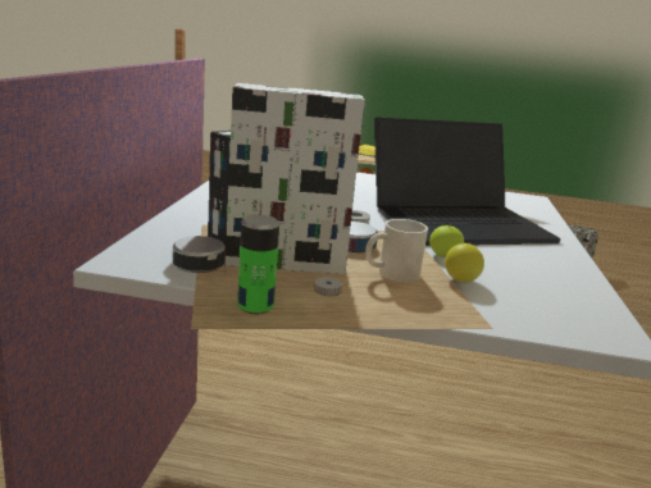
Please tell me the depth of the box @ <295, 172> as seen from the camera. (Unit: cm) No need to be exact.
94 cm
How far does the ball @ <464, 263> lie from the point of view of this shot (cm)? No need to be exact.
98 cm
How far is the can @ <199, 254> from where the picture was taken (cm)? No need to be exact.
94 cm
Which is further off, the gear @ <328, 286> or pixel <472, 174>?
pixel <472, 174>
how far is it the can @ <199, 254> to the gear @ <328, 286>
(Unit: cm) No need to be exact.
21 cm
